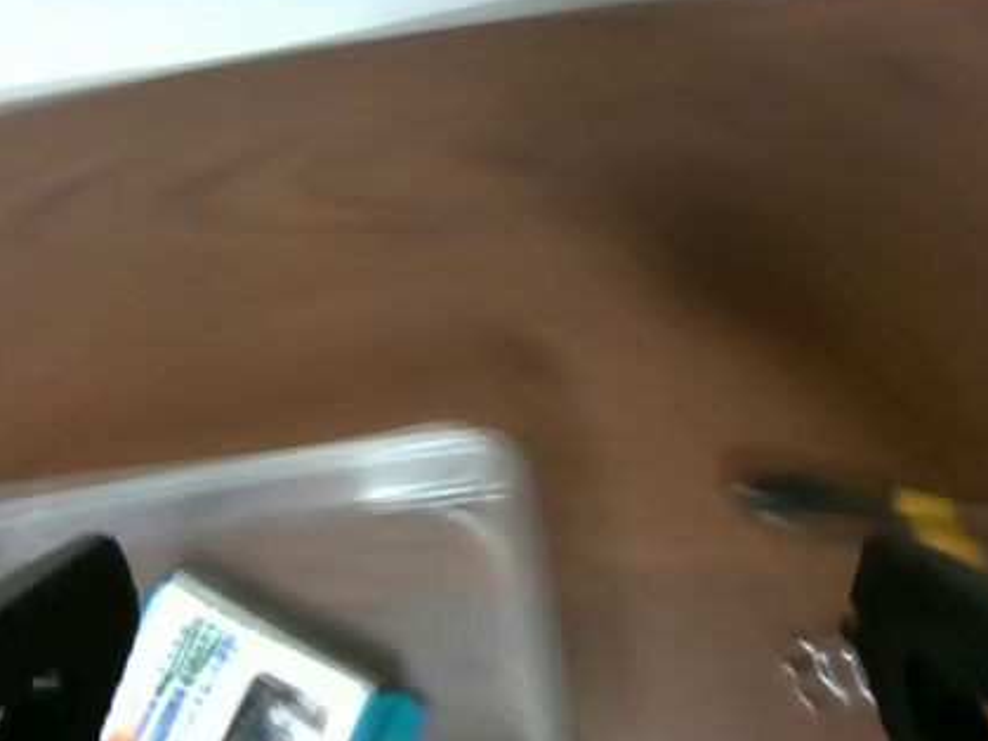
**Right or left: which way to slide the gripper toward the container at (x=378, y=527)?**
left

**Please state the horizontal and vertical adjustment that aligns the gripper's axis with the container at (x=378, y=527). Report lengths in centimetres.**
left by 5 centimeters, down by 19 centimeters

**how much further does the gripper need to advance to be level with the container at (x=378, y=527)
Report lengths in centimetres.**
24 centimeters

